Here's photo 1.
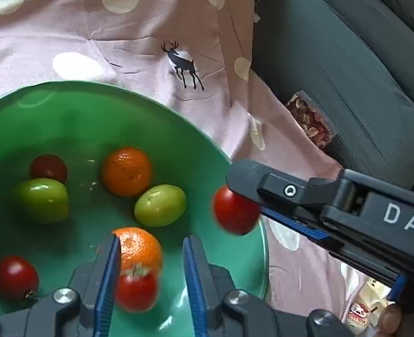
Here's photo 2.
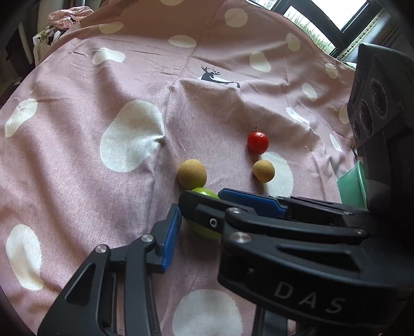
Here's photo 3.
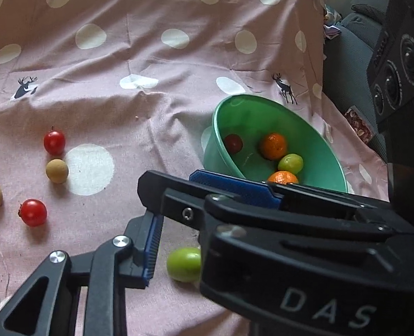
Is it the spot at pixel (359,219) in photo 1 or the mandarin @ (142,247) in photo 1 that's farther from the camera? The mandarin @ (142,247) in photo 1
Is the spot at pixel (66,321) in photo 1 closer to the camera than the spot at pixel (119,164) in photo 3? Yep
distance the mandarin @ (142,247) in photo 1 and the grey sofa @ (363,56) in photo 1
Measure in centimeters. Around 74.1 cm
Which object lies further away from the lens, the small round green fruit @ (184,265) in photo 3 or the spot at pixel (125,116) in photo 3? The spot at pixel (125,116) in photo 3
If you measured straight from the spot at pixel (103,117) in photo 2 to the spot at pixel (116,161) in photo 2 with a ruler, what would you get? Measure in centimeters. Around 6.3 cm
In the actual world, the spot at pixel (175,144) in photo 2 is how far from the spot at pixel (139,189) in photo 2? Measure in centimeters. Around 6.1 cm
